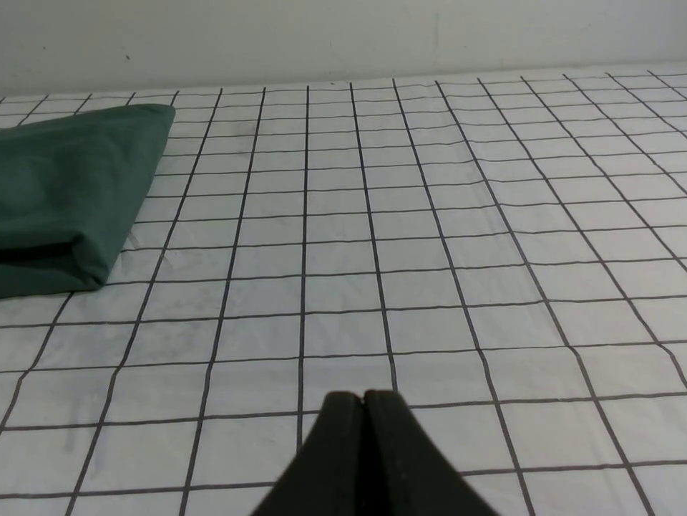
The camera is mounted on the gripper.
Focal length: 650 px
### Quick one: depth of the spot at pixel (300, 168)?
~55.5 centimeters.

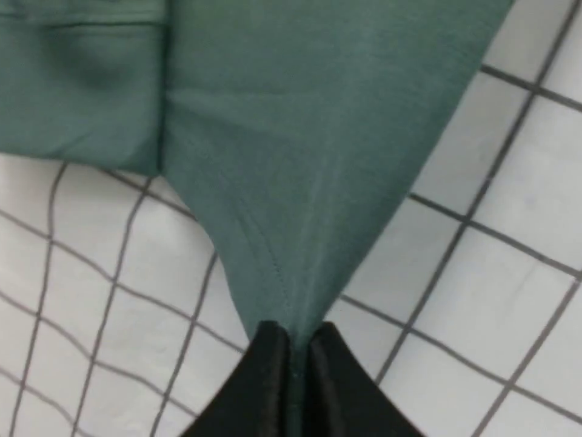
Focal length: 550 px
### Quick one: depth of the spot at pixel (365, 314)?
~20.3 centimeters.

